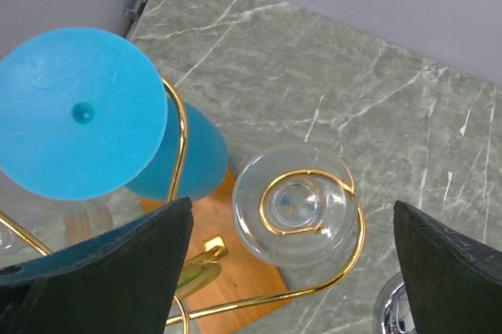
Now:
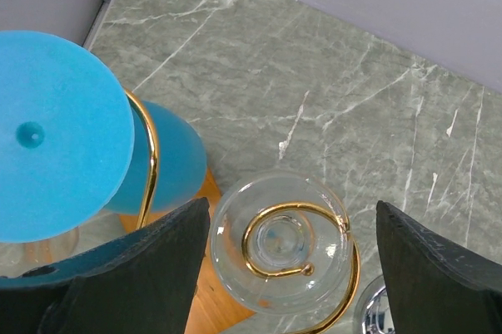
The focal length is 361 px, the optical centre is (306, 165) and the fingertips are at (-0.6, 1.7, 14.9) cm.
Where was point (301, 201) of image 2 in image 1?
[311, 168]
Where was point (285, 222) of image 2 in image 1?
[297, 188]
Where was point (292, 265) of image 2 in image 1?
[304, 225]
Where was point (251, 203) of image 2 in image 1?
[266, 171]
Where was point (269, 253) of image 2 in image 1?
[284, 216]
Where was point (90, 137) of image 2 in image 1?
[131, 114]
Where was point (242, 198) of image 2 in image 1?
[259, 167]
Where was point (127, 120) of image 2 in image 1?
[162, 101]
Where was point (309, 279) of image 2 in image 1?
[320, 236]
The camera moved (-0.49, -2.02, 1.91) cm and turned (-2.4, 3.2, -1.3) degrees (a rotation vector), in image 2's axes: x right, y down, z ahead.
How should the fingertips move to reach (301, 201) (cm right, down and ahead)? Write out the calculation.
Match in image 1: (311, 168)
Lens distortion: small
Without the rotation = (311, 168) rotated by (2.4, -3.2, 1.3) degrees = (291, 153)
Disparity in y = 153 - 201 = -48 px
Pixels from centre = 153 - 165 = -12 px
Depth = (focal length * move down - pixels from centre * move ahead) / disparity = (361 * (-2.02) - (-12) * 1.91) / (-48) = (-729.22 - (-22.92)) / (-48) = -706.3 / (-48) = 14.7 cm
Right of the camera = (x - centre x) * depth / focal length = (301 - 306) * 14.7 / 361 = -0.2 cm
Down from the camera = (y - centre y) * depth / focal length = (201 - 165) * 14.7 / 361 = 1.5 cm
From the fingertips = (right, down, depth) - fingertips = (-0.2, 1.5, 14.7) - (-0.6, 1.7, 14.9) = (0.4, -0.2, -0.2) cm
Between the fingers? yes
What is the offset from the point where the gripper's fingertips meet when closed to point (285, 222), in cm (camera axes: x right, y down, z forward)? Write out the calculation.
Match in image 1: (297, 188)
Lens distortion: small
Without the rotation = (297, 188) rotated by (2.4, -3.2, 1.3) degrees = (276, 172)
Disparity in y = 172 - 222 = -50 px
Pixels from centre = 172 - 165 = 7 px
Depth = (focal length * move down - pixels from centre * move ahead) / disparity = (361 * (-2.02) - 7 * 1.91) / (-50) = (-729.22 - 13.37) / (-50) = -742.59 / (-50) = 14.9 cm
Right of the camera = (x - centre x) * depth / focal length = (285 - 306) * 14.9 / 361 = -0.9 cm
Down from the camera = (y - centre y) * depth / focal length = (222 - 165) * 14.9 / 361 = 2.4 cm
From the fingertips = (right, down, depth) - fingertips = (-0.9, 2.4, 14.9) - (-0.6, 1.7, 14.9) = (-0.3, 0.7, 0.0) cm
Between the fingers? yes
